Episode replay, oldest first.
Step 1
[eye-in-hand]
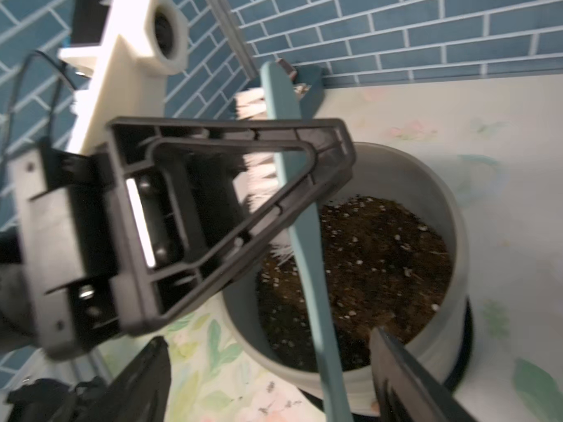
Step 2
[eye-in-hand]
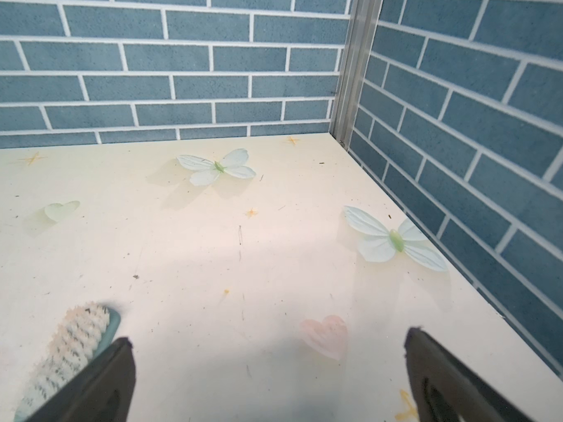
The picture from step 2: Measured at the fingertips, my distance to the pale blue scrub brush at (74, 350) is 17.4 cm.
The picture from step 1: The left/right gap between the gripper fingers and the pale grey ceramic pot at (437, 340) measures 10.4 cm right.
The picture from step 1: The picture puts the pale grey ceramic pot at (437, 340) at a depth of 16.5 cm.
